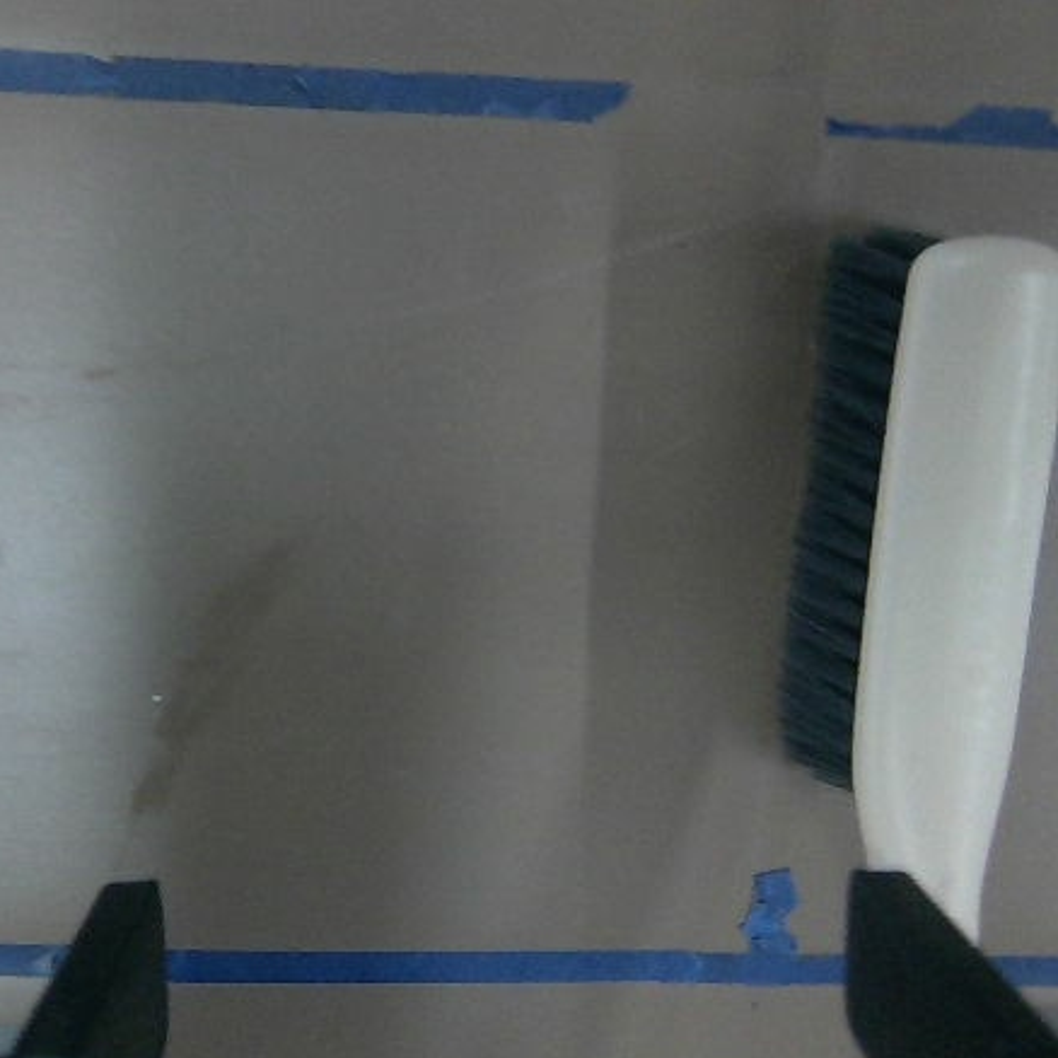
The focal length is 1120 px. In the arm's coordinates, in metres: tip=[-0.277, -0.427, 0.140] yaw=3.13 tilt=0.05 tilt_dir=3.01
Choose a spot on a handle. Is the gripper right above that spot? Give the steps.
Handle: at (991, 300)
Going straight down, the gripper lands at: (432, 649)
Offset right in the picture ≈ 0.125 m
Offset up in the picture ≈ 0.088 m
Picture right, in the arm's axes = (cos(yaw), sin(yaw)) = (cos(3.13), sin(3.13)) = (-1.000, 0.012)
Picture up, in the arm's axes = (-sin(yaw), cos(yaw)) = (-0.012, -1.000)
Move = offset right × picture right + offset up × picture up = 0.125 × (-1.000, 0.012) + 0.088 × (-0.012, -1.000) = (-0.126, -0.086) m
Goal = tip + move = (-0.277, -0.427) + (-0.126, -0.086) = (-0.403, -0.513) m
Length of the move = √((-0.126)² + (-0.086)²) = 0.153 m
Lined up (within 0.02 m)? 0.153 ≥ 0.02, so no
